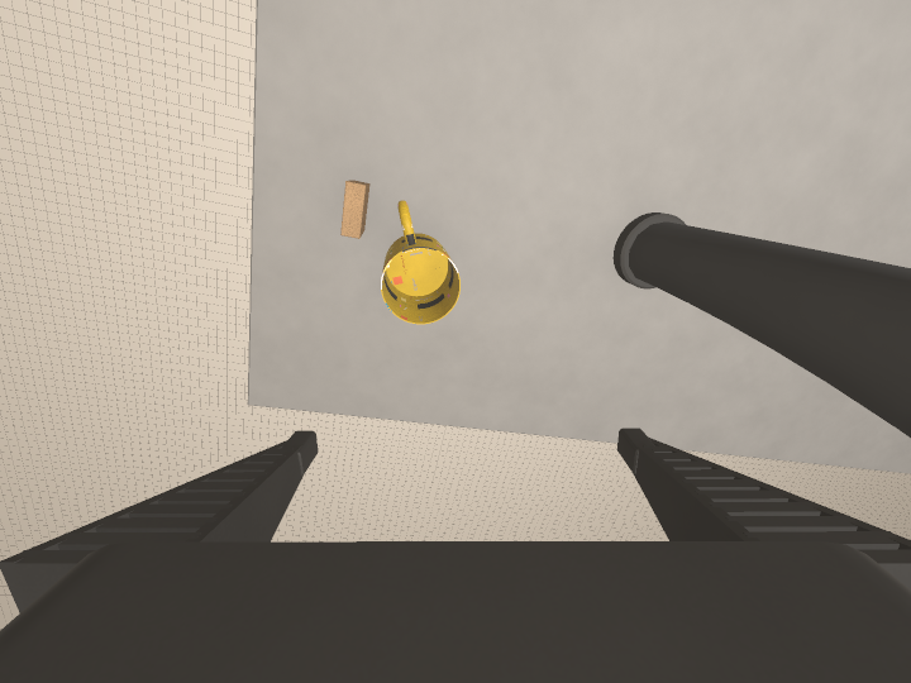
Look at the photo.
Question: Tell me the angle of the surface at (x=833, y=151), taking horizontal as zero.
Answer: 0 deg

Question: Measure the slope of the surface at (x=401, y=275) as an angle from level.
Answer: 0 deg

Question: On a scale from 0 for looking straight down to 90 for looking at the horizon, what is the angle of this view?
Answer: 25 deg

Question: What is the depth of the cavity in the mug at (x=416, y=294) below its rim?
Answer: 90 mm

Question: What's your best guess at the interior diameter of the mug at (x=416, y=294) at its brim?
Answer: 74 mm

